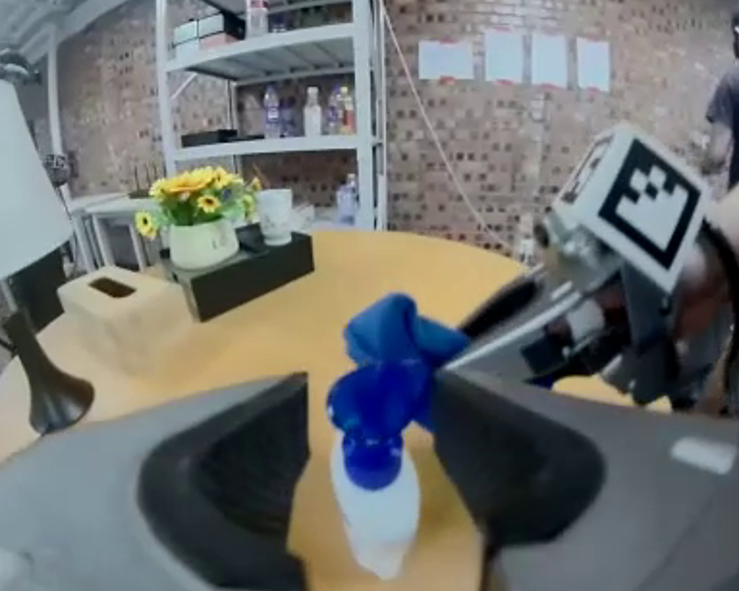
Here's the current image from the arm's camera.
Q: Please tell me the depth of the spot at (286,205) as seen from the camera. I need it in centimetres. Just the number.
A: 51
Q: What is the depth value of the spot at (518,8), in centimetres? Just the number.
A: 96
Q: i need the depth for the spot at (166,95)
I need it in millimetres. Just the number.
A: 919
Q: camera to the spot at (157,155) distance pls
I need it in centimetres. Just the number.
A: 164
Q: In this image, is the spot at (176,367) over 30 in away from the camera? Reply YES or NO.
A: NO.
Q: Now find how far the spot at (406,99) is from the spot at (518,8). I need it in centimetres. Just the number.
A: 82
